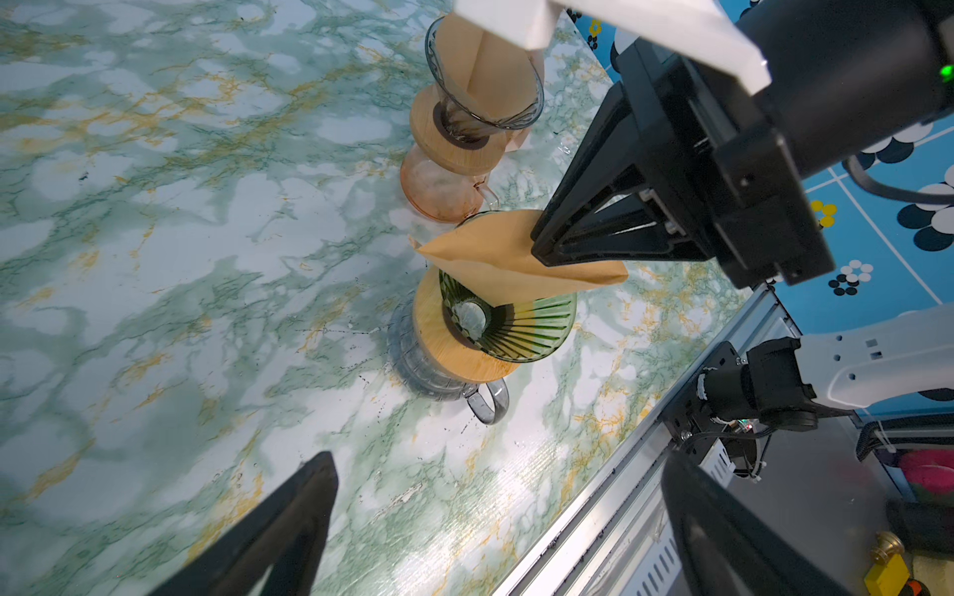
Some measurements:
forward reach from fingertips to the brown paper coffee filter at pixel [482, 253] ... 113 millimetres
